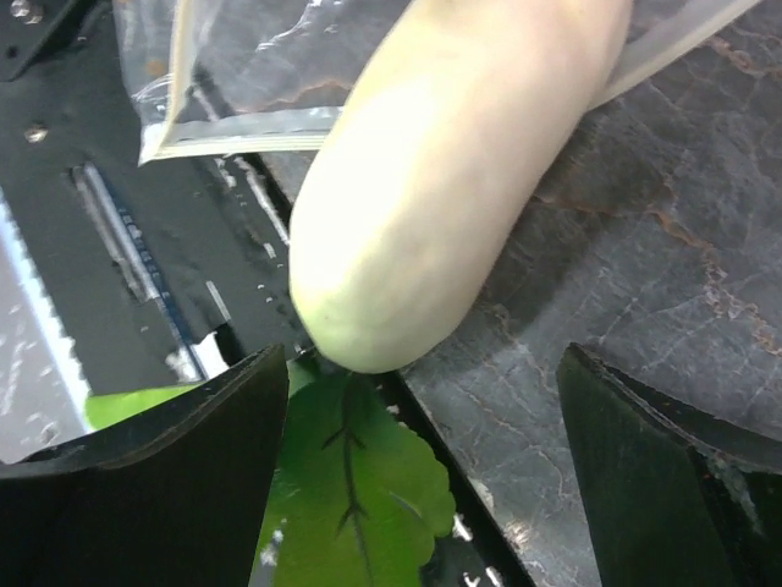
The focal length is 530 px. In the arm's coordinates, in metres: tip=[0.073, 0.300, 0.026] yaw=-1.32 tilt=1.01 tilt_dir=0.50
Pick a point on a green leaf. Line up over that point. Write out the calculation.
Green leaf: pixel (361, 495)
Where the gripper would land: (423, 354)
Error right in the picture: about -0.021 m
Error up in the picture: about -0.043 m
Picture right, in the arm's axes = (cos(yaw), sin(yaw)) = (cos(-1.32), sin(-1.32)) = (0.248, -0.969)
Picture up, in the arm's axes = (-sin(yaw), cos(yaw)) = (0.969, 0.248)
Move = error right * picture right + error up * picture up = -0.021 * (0.248, -0.969) + (-0.043) * (0.969, 0.248) = (-0.047, 0.010) m
Target = tip + move = (0.073, 0.300) + (-0.047, 0.010) = (0.026, 0.310) m
Distance to move = sqrt((-0.047)^2 + 0.010^2) = 0.048 m
Lined up already (within 0.02 m)? 0.048 >= 0.02, so no
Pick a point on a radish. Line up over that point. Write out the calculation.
Radish: pixel (479, 84)
Where the gripper would land: (423, 354)
Error right in the picture: about 0.028 m
Error up in the picture: about 0.057 m
Picture right, in the arm's axes = (cos(yaw), sin(yaw)) = (cos(-1.32), sin(-1.32)) = (0.248, -0.969)
Picture up, in the arm's axes = (-sin(yaw), cos(yaw)) = (0.969, 0.248)
Move = error right * picture right + error up * picture up = 0.028 * (0.248, -0.969) + 0.057 * (0.969, 0.248) = (0.062, -0.013) m
Target = tip + move = (0.073, 0.300) + (0.062, -0.013) = (0.135, 0.287) m
Distance to move = sqrt(0.062^2 + (-0.013)^2) = 0.063 m
Lined up already (within 0.02 m)? 0.063 >= 0.02, so no
